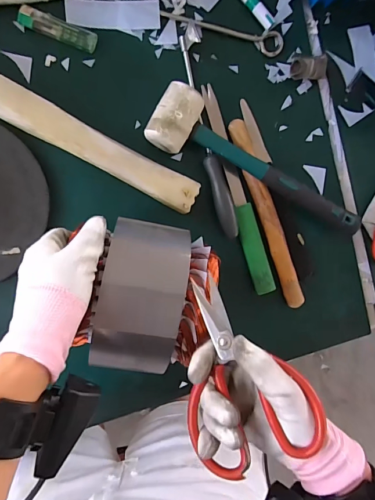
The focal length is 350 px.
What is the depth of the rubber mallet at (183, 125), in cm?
42.7
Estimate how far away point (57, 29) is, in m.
0.396
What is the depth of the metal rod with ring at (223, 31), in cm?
42.6
